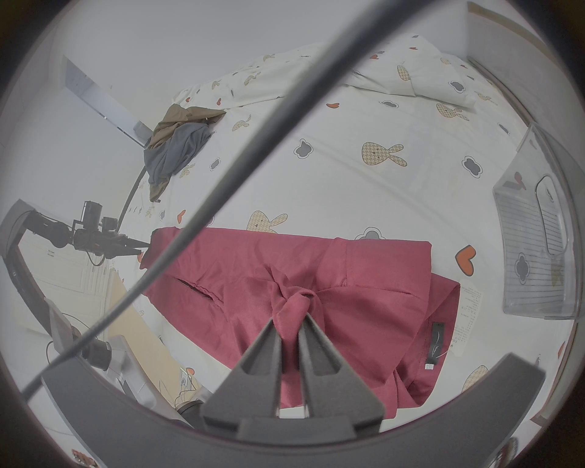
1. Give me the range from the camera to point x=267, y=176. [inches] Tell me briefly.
In camera coordinates, point x=267, y=176 has a depth of 12.6 inches.
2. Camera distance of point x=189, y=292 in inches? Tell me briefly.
Point x=189, y=292 sits 10.9 inches from the camera.
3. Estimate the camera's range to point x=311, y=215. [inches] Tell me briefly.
The camera is separated from point x=311, y=215 by 10.0 inches.
